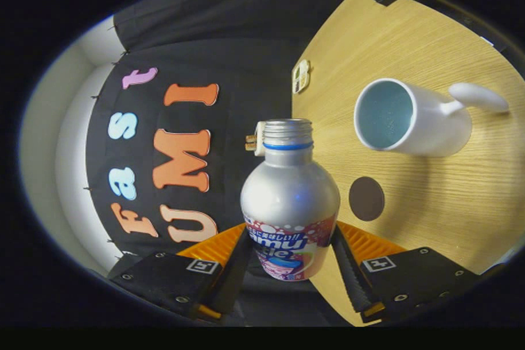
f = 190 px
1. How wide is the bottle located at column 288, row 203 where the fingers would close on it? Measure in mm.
60 mm
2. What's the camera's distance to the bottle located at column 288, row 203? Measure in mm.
95 mm
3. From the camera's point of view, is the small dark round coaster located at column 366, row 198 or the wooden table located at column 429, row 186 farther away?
The small dark round coaster
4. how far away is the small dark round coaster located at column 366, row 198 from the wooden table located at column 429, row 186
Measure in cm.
10.4 cm
